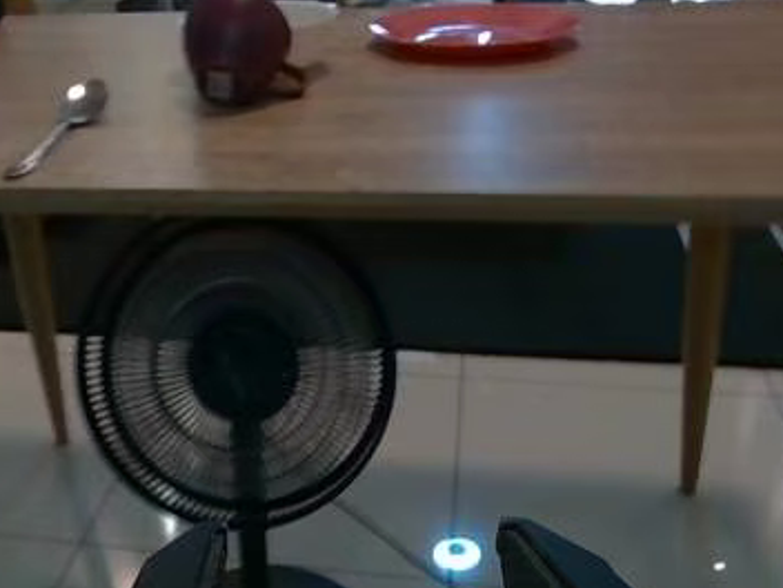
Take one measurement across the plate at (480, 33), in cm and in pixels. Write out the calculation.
Physical size ~ 18.7 cm
Endpoints: (372, 33), (572, 33)
Size in the image = 572 - 372 = 200 px
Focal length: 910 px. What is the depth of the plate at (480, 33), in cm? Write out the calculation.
Depth = focal length * physical size / size in the image = 910 * 18.7 / 200 = 85.1 cm
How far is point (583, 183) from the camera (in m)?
0.558
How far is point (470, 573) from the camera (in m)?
1.214
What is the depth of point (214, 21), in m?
0.689
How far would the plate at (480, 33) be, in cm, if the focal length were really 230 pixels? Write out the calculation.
Depth = focal length * physical size / size in the image = 230 * 18.7 / 200 = 21.5 cm
